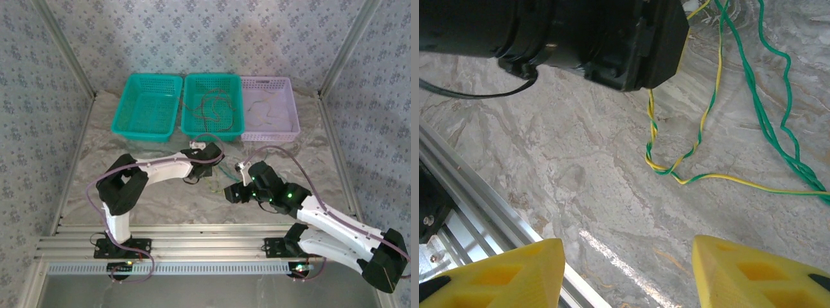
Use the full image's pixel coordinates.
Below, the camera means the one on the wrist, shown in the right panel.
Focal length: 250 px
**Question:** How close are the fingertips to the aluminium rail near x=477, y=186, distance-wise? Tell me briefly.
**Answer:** I'd put it at 30.5 cm.

